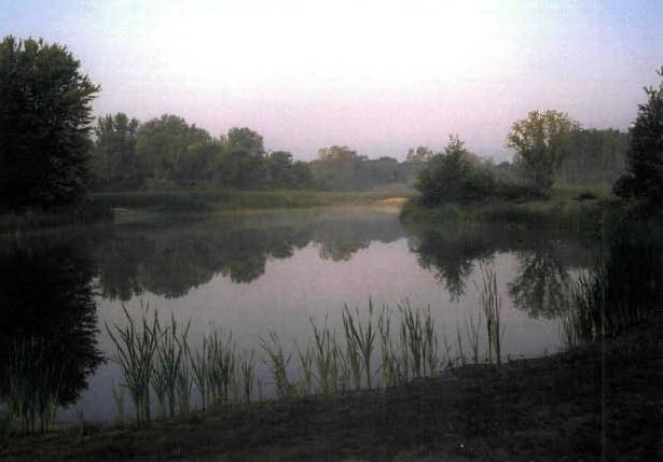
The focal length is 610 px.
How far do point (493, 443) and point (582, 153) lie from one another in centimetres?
4420

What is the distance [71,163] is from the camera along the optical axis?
32.4 m

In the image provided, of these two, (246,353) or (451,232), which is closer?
(246,353)

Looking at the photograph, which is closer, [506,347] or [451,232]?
[506,347]

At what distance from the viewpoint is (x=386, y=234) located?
1230 inches

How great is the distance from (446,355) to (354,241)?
19.3 metres

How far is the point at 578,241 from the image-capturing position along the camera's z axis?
21406 mm

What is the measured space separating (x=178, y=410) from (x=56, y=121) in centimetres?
2985

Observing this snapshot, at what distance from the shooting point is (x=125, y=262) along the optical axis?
63.4 ft

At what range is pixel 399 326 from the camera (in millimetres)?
9195

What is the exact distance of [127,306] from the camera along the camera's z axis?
11.9 metres

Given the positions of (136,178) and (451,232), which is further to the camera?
(136,178)

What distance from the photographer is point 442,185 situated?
4156cm

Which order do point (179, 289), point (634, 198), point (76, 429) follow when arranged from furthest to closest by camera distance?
1. point (634, 198)
2. point (179, 289)
3. point (76, 429)

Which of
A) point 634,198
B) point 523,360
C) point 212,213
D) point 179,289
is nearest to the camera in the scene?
point 523,360

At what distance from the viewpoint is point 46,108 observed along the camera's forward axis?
103 ft

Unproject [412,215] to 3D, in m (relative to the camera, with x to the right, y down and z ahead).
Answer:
(5.63, -1.05, 42.59)

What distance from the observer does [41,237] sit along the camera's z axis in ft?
87.2

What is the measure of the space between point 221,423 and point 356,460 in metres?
1.39

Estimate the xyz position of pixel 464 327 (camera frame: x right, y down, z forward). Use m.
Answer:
(1.97, 1.44, 9.10)

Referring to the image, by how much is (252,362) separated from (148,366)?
2.41 m

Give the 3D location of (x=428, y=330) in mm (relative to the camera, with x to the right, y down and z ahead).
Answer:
(1055, 1078, 6652)

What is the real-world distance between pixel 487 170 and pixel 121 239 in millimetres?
25124
